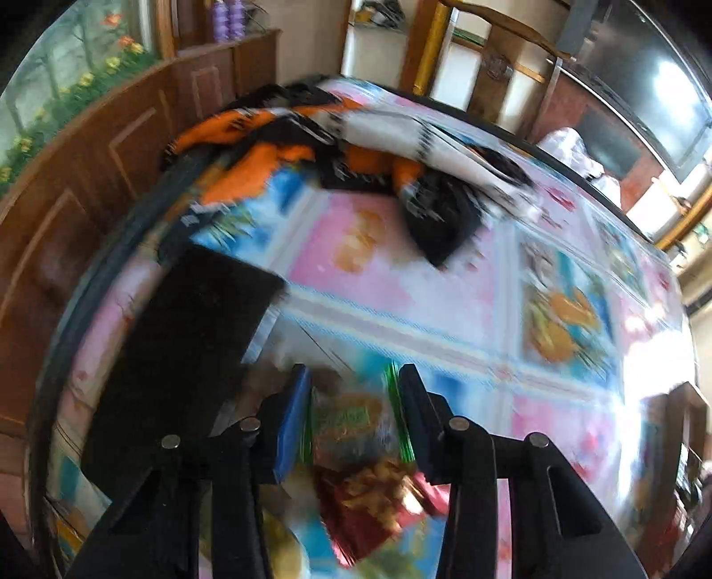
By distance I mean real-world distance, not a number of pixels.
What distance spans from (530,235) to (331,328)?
19.5 centimetres

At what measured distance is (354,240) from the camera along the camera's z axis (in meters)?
0.17

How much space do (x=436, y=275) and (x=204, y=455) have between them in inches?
6.11

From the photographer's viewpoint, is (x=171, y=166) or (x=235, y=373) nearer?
(x=235, y=373)

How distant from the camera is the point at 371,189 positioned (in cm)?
19.4

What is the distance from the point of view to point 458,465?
64 mm

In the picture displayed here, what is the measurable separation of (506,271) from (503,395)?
0.09 m

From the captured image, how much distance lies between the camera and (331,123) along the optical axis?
16.2cm

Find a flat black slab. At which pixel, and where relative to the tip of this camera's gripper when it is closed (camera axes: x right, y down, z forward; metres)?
(178,356), offset (-0.088, -0.006, -0.015)

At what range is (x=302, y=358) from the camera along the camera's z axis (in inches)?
5.26

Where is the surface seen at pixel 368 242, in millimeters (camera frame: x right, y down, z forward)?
(9, -37, 172)

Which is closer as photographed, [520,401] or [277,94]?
[520,401]

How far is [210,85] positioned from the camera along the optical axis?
0.73m

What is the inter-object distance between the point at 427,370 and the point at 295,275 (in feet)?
0.30

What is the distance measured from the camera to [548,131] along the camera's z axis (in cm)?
91.5

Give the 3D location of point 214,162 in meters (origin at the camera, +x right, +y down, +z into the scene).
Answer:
(-0.113, -0.110, 0.179)

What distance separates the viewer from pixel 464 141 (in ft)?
0.88

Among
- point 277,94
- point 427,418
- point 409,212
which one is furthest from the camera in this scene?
point 277,94

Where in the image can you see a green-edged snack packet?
[352, 428]
